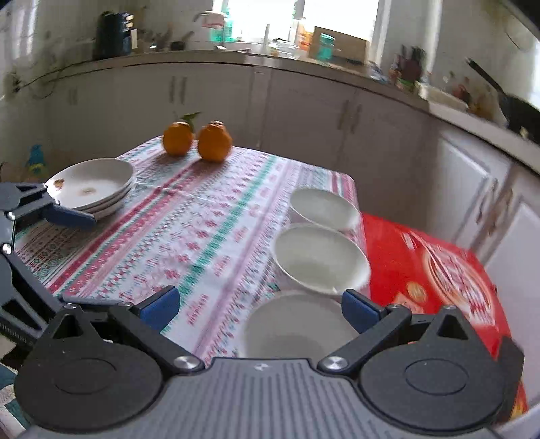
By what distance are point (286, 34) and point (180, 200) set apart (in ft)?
4.97

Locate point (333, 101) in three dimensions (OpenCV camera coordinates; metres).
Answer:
(0.321, -0.582, 0.981)

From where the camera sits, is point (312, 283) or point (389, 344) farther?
point (312, 283)

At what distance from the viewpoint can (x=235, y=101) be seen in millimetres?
1069

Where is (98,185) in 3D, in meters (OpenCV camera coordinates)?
(-0.297, -0.085, 0.382)

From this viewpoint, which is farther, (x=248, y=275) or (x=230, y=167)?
(x=230, y=167)

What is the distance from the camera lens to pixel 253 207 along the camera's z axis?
427 millimetres

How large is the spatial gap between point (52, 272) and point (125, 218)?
5.70 inches

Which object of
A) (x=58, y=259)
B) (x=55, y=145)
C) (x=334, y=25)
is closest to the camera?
(x=58, y=259)

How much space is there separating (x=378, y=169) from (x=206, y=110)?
891 mm

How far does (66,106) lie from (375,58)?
81.31 inches

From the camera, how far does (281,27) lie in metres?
1.24

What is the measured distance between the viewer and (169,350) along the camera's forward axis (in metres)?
0.06

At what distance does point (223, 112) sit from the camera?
1.11m

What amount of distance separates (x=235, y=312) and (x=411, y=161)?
3.860 feet

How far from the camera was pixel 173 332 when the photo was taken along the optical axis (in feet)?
0.73

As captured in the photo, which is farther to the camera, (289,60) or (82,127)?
(82,127)

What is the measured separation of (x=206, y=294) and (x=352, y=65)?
1507 mm

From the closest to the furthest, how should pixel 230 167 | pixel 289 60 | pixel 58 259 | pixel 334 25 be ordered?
pixel 58 259
pixel 230 167
pixel 289 60
pixel 334 25

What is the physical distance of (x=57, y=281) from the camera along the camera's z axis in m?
0.23

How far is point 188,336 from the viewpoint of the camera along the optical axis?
0.22 metres

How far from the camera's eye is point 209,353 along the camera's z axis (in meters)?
0.21

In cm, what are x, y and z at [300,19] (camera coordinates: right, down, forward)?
(24.3, -132.3, 113.9)
